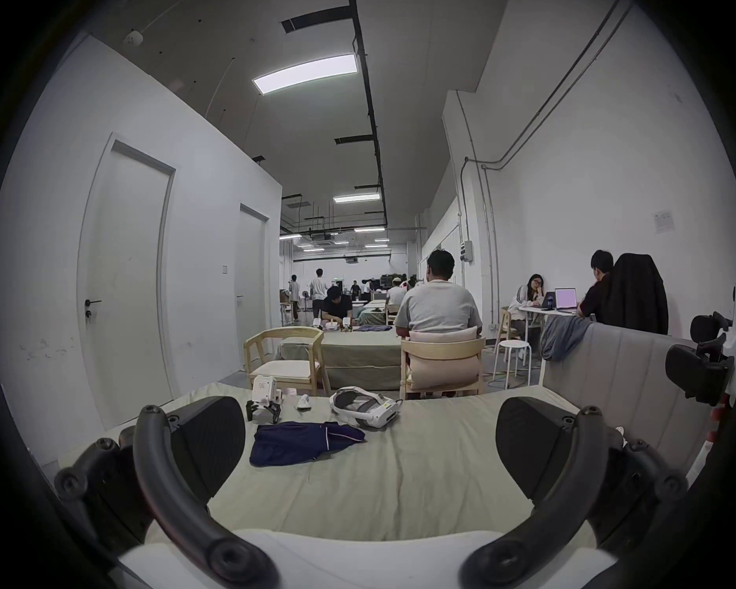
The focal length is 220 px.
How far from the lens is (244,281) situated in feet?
9.469

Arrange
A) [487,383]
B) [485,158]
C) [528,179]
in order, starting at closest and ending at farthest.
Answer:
[487,383] < [528,179] < [485,158]

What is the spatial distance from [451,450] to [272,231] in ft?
12.923

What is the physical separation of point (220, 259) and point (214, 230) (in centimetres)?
35.6

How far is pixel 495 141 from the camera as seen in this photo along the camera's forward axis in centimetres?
317.4

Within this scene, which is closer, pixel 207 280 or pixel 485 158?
pixel 207 280

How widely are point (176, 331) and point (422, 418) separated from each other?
2.240m

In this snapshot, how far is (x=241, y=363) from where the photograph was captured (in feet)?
8.767

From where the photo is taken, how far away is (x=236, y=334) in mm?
2619

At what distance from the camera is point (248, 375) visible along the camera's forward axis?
145.4 centimetres

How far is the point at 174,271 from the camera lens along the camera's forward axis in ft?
5.333

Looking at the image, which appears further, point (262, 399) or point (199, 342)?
point (199, 342)

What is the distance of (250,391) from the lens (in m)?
1.083

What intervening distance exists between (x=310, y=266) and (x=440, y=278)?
6650 mm

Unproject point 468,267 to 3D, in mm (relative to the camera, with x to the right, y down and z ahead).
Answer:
(1957, -518, 4059)

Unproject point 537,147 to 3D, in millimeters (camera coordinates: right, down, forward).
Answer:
(2360, -2055, 2066)

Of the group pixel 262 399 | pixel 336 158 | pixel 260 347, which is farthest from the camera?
pixel 336 158

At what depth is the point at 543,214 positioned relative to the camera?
91.96 inches

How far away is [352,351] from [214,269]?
185.9 centimetres

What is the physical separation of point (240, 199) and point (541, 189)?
419.9 centimetres

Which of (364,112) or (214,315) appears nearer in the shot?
(214,315)

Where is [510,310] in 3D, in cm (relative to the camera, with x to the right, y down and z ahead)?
(196.2, 21.5, 267.6)

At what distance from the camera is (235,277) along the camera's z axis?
2.657m
